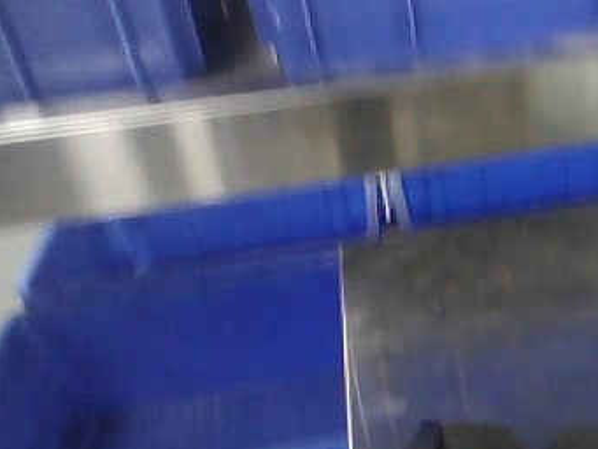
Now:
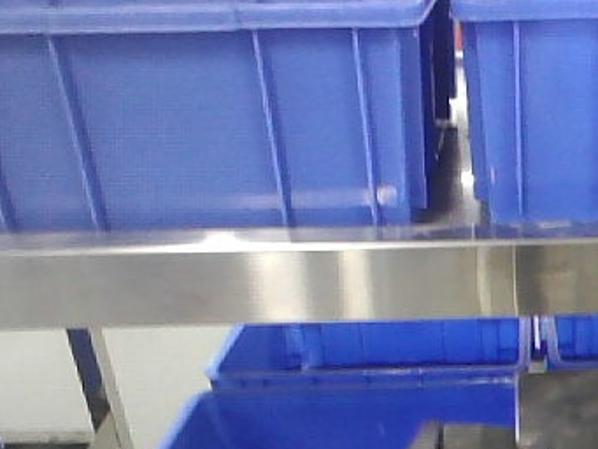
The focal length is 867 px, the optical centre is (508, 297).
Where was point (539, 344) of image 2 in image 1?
[389, 211]
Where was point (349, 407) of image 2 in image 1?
[188, 306]
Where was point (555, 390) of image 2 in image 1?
[383, 260]
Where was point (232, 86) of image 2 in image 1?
out of view
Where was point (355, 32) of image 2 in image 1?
out of view
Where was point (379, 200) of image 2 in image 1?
[139, 63]
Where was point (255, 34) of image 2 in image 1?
out of view
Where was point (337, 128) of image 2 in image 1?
out of view
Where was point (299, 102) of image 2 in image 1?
out of view
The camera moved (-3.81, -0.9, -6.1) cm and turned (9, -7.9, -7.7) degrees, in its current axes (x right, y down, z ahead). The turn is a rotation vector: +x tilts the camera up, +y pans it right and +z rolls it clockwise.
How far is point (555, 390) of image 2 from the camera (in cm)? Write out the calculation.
Same point in image 1: (383, 260)
Lens distortion: small
Corrected for the turn = (383, 260) rotated by (-9, 7.9, 7.7) degrees = (500, 388)
Parallax in x = 500 − 555 = -55 px
Pixels from centre = 500 − 508 = -8 px
Depth = (focal length × move right − pixels from centre × move ahead) ÷ parallax = (867 × (-3.81) − (-8) × (-6.1)) ÷ (-55) = (-3303.27 − 48.8) ÷ (-55) = -3352.07 ÷ (-55) = 60.9 cm
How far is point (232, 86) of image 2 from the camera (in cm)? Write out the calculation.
Same point in image 1: out of view, so can't triangulate
Estimated depth ≈ 60.5 cm
